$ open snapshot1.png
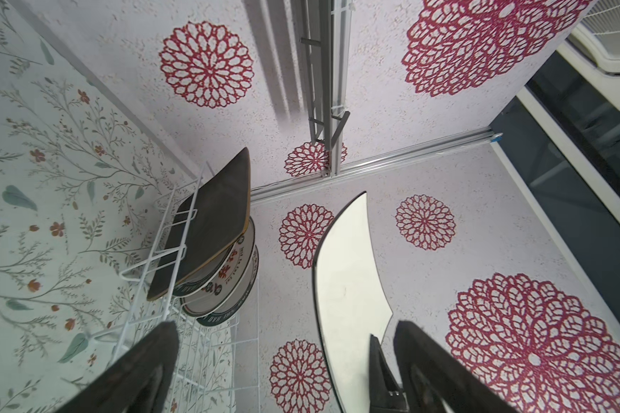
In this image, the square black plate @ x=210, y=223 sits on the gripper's left.
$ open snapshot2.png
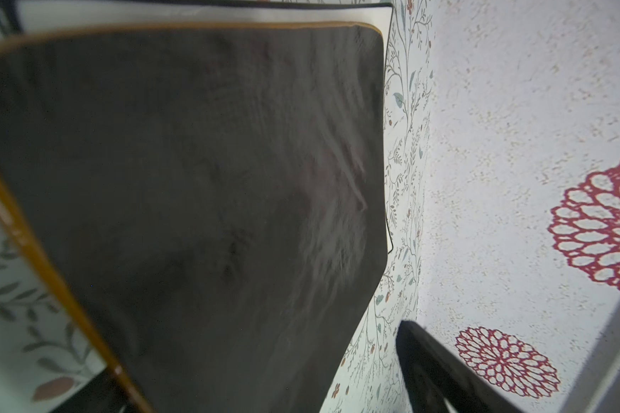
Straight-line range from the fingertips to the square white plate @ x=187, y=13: 12cm.
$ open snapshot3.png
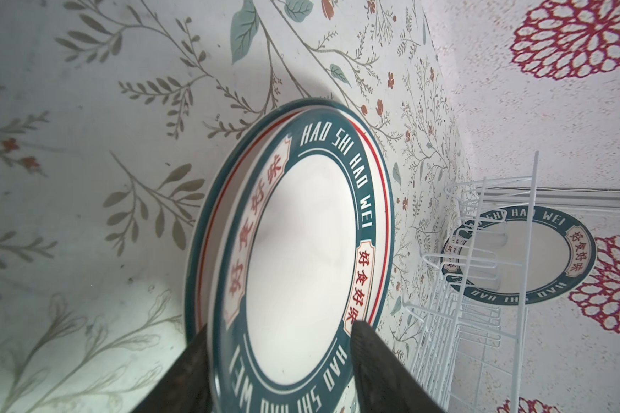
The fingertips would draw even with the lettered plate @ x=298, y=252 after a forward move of 6cm.
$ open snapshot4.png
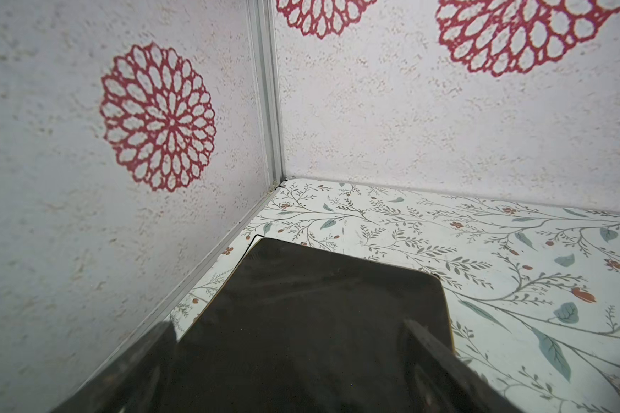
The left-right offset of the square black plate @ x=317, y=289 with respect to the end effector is 3cm to the right.
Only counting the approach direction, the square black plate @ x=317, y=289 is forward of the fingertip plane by 11cm.
